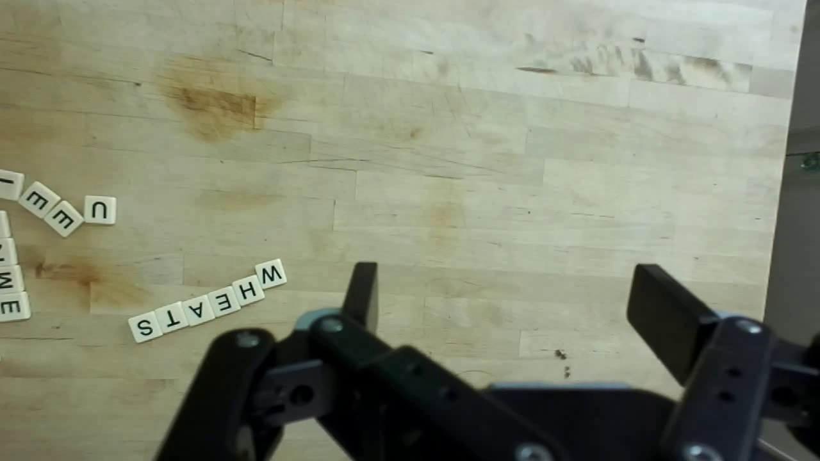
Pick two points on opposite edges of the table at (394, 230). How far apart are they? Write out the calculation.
Real size: about 59.8 cm
Edges: (13, 230), (774, 230)
Size in the image = 774 - 13 = 761 px
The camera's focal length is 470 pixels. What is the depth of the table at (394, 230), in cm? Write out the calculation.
Depth = focal length * real size / size in the image = 470 * 59.8 / 761 = 36.9 cm
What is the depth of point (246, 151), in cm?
34.0
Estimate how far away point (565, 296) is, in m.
0.390
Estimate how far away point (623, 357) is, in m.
0.403
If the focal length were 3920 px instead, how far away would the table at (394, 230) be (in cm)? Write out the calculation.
Depth = focal length * real size / size in the image = 3920 * 59.8 / 761 = 308.0 cm
